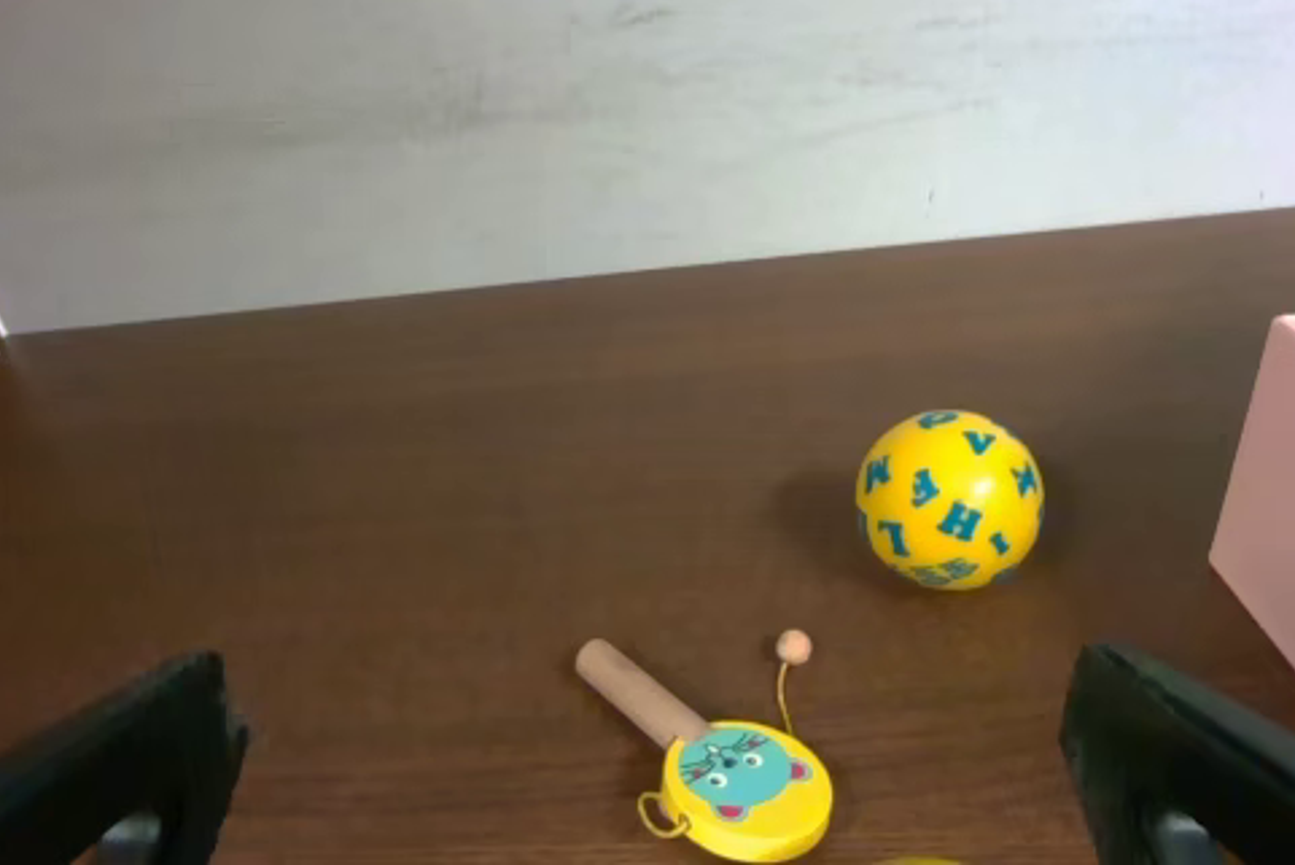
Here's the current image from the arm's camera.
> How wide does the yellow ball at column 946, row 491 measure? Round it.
7cm.
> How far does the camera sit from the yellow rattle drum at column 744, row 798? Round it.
25cm.
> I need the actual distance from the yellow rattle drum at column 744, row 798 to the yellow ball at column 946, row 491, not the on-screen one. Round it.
13cm.
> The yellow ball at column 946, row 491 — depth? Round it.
31cm.
